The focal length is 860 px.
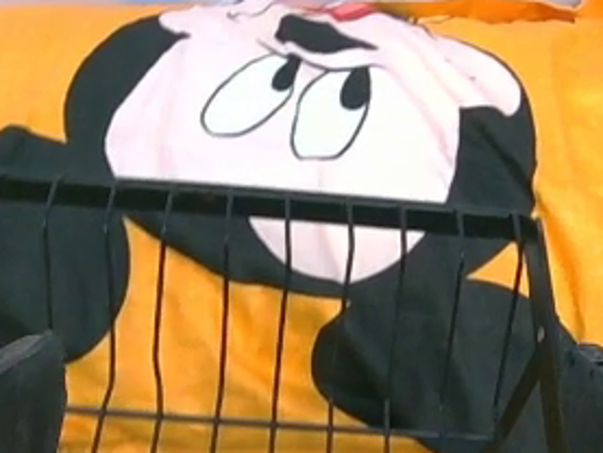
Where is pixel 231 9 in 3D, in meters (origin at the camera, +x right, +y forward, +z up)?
(-0.045, 0.561, 0.140)

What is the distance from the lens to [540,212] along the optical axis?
0.438 meters

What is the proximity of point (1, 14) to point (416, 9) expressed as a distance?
279 mm

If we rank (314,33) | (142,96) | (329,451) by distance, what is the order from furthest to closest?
(314,33), (142,96), (329,451)

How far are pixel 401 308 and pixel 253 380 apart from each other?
82mm

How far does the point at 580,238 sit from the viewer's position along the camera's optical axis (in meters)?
0.427

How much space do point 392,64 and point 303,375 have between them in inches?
7.51

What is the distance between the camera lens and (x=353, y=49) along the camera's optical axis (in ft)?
1.670

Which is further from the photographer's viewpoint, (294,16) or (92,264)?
(294,16)

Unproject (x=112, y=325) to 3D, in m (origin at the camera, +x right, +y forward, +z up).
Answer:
(-0.094, 0.427, -0.050)

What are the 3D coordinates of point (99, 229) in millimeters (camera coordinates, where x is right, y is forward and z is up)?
(-103, 437, -2)

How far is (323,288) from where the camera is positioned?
416 millimetres

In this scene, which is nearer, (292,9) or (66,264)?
(66,264)

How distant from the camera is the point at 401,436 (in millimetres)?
413

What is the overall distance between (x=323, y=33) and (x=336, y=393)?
0.728 feet

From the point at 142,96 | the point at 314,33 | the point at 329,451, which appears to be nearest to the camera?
the point at 329,451

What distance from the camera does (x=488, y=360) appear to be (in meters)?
0.422

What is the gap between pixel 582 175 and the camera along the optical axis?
1.466ft

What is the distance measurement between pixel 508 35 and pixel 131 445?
328mm

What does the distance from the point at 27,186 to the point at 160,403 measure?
0.152m

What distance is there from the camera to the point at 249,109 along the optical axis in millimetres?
477

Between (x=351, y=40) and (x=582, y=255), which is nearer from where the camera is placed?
(x=582, y=255)

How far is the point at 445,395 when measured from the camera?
421 mm
